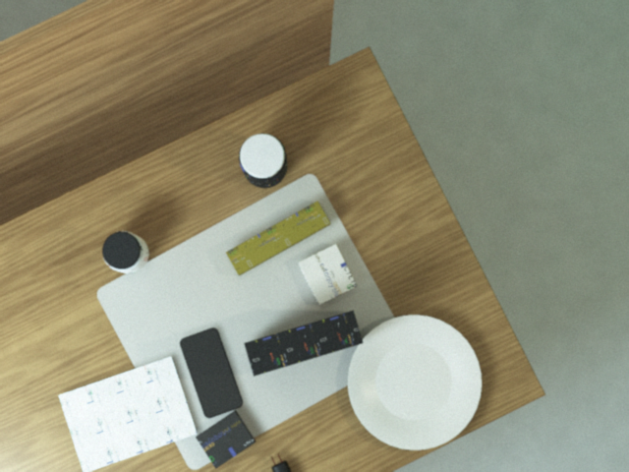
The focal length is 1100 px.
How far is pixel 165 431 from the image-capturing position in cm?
202.4

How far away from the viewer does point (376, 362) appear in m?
2.04

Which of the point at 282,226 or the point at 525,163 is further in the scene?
the point at 525,163

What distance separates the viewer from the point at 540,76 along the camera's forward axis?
2983 mm

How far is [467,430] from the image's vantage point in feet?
6.69

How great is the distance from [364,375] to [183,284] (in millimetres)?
378

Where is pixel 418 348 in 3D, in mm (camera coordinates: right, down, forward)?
(193, 210, 2046)

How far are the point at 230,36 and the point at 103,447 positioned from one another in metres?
0.84

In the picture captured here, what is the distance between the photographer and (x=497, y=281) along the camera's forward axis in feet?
9.63

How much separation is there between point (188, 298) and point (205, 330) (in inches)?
2.76

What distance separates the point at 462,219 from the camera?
294.8 centimetres

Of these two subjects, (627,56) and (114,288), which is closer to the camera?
(114,288)

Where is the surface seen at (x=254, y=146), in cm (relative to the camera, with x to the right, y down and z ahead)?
(-10.8, -16.0, 195.1)

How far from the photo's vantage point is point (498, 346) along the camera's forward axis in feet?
6.74

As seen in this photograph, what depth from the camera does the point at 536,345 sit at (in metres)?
2.92

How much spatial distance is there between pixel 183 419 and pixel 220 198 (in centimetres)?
41.8

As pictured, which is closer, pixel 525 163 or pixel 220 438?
pixel 220 438

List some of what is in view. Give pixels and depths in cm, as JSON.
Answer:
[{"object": "book", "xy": [128, 414], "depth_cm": 202.6}]
